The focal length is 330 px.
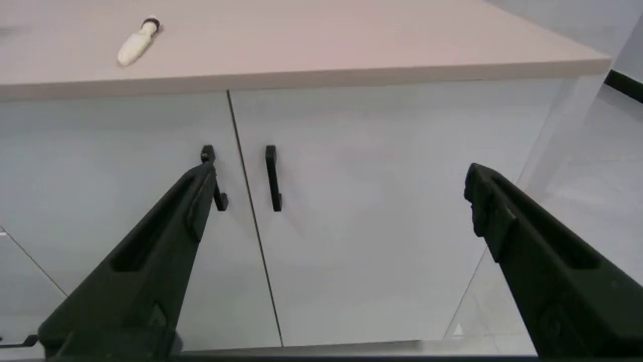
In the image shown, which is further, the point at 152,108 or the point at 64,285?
the point at 64,285

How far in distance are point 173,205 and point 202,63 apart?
1.085 feet

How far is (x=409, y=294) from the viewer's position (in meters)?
0.67

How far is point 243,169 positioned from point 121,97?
0.544 feet

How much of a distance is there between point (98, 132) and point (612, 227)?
1.52 meters

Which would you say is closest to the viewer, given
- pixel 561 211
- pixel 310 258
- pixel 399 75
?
pixel 399 75

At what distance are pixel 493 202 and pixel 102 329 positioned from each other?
111 millimetres

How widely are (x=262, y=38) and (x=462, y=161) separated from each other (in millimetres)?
323

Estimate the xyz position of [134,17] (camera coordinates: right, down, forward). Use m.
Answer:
(-0.324, -0.290, 0.571)

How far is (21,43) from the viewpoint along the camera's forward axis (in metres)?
0.46

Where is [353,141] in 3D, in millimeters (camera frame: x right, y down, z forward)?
(44, -53, 422)

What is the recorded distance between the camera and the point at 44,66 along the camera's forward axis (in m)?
0.39

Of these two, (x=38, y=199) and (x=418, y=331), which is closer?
(x=38, y=199)

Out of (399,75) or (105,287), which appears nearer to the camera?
(105,287)

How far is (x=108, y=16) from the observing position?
58.5 cm

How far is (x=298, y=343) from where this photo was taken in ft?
2.64

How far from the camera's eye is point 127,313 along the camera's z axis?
6.5 cm

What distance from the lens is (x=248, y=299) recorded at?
0.66 meters

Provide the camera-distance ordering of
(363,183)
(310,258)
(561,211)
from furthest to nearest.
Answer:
(561,211) > (310,258) > (363,183)

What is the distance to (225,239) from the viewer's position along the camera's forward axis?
0.54 m

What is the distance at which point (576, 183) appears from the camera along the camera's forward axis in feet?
4.23

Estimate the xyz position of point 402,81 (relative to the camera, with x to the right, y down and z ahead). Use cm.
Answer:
(9.4, -11.3, 36.7)

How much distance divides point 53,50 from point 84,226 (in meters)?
0.26
